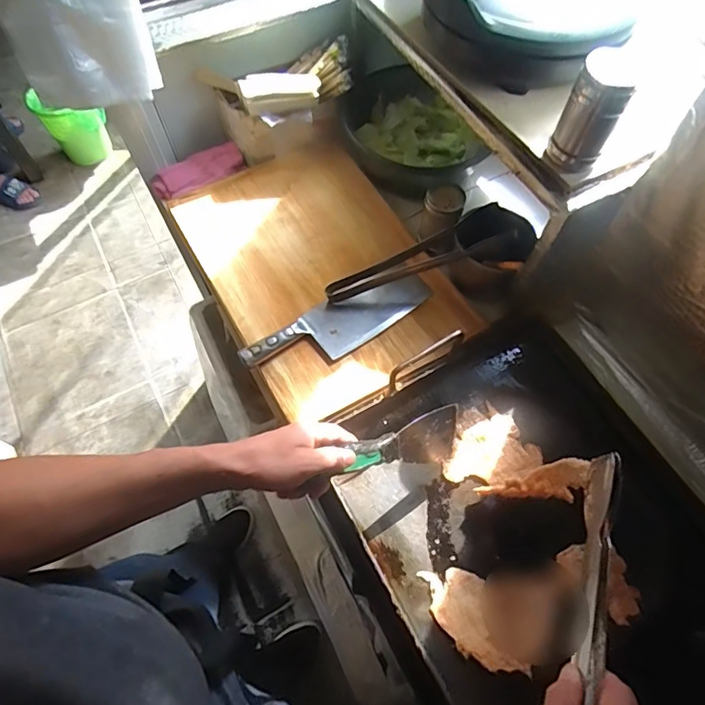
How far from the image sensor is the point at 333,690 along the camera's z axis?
1127 mm

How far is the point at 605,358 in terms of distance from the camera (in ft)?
2.49

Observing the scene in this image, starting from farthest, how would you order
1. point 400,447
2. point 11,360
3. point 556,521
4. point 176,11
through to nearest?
point 11,360 → point 176,11 → point 556,521 → point 400,447

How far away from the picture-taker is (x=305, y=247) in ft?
2.61

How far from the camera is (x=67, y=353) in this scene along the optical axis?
1667 mm

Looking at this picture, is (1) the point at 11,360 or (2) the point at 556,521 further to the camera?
(1) the point at 11,360

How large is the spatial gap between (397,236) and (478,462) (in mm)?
381

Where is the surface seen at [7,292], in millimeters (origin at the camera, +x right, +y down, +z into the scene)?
(-1338, -232, 1863)

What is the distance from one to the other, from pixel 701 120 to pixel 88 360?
5.705 ft

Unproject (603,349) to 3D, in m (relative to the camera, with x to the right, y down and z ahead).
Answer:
(0.396, -0.005, 0.761)

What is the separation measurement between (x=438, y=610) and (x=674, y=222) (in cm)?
54.9

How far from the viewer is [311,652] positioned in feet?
3.91

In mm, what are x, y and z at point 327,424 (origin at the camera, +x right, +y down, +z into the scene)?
(-34, 98, 656)

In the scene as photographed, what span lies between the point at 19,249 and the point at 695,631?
229.9cm

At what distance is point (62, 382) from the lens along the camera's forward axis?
1.61 m

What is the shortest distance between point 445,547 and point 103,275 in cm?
165.3

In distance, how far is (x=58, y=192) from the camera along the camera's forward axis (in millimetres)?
2046

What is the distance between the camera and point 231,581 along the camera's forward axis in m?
1.30

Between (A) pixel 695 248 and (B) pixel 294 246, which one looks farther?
(B) pixel 294 246

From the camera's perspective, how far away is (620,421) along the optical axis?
76.3 centimetres

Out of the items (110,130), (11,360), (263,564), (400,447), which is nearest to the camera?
(400,447)

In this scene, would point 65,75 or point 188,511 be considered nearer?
point 65,75

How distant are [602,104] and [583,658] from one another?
21.21 inches
